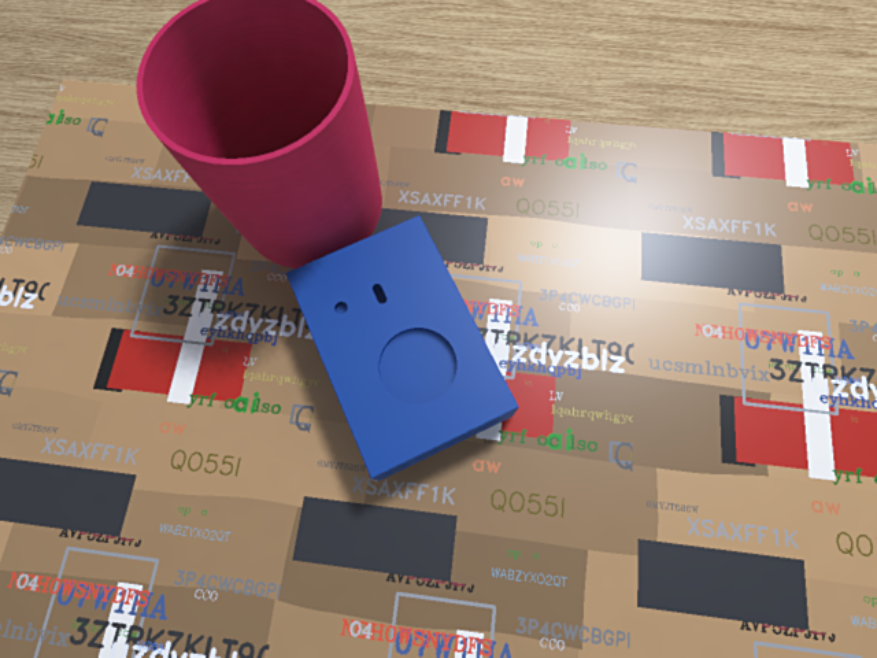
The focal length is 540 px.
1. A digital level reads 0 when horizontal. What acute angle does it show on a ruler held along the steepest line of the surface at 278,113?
88 deg
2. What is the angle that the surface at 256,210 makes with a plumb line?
1 deg
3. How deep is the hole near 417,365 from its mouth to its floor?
4 millimetres
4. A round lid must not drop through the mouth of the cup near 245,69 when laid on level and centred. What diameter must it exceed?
89 millimetres
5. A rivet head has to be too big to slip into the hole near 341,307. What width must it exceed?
7 millimetres
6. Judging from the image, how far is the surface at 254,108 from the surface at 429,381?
186 millimetres
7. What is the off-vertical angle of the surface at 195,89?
1 deg
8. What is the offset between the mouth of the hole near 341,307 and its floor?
4 millimetres
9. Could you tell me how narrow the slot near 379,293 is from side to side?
5 millimetres
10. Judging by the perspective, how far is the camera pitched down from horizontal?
73 deg
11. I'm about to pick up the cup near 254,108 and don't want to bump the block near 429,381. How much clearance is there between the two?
8 millimetres
